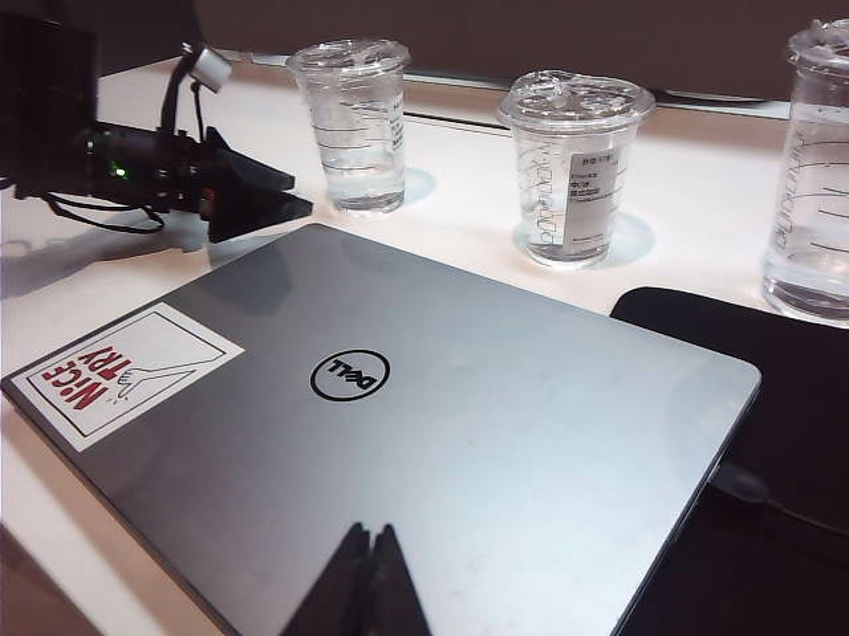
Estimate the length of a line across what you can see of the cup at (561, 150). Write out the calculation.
Actual size ≈ 11.9 cm
Endpoints: (529, 253), (586, 75)
Size in the image = √((586 - 529)² + (253 - 75)²) = 187 px
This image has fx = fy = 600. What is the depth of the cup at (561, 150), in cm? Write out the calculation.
Distance from the camera = focal length · actual size / size in the image = 600 · 11.9 / 187 = 38.2 cm
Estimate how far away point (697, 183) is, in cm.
51.2
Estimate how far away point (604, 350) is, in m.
0.299
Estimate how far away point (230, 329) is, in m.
0.343
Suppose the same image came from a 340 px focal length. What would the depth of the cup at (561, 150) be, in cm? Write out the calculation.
Distance from the camera = focal length · actual size / size in the image = 340 · 11.9 / 187 = 21.6 cm
